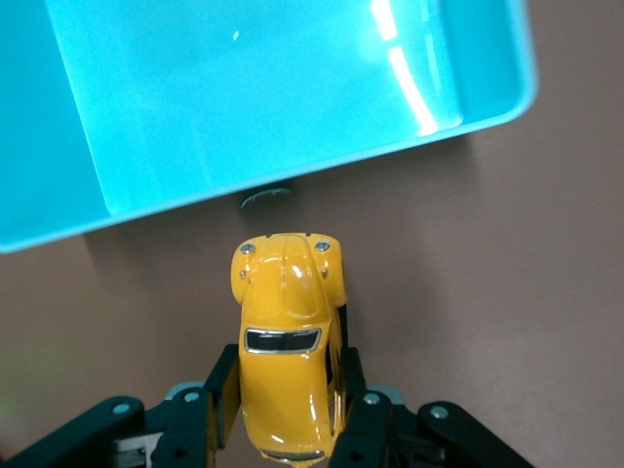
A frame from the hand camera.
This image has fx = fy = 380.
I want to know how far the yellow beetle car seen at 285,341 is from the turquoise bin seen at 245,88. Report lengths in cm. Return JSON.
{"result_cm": 22.3}
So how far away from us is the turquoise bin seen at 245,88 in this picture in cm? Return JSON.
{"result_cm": 29.4}
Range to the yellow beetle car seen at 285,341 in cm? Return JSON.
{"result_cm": 14.1}
